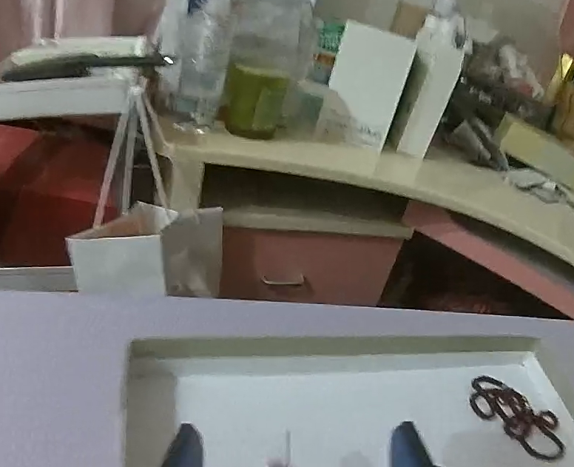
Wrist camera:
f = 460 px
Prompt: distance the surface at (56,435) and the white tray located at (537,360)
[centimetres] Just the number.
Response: 33.9

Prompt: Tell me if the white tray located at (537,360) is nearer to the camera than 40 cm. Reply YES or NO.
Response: YES.

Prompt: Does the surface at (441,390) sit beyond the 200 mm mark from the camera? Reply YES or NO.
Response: YES.

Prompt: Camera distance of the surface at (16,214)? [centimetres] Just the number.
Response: 51.6

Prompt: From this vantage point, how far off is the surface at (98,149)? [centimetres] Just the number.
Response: 64.5

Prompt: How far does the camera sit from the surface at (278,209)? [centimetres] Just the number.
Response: 65.9

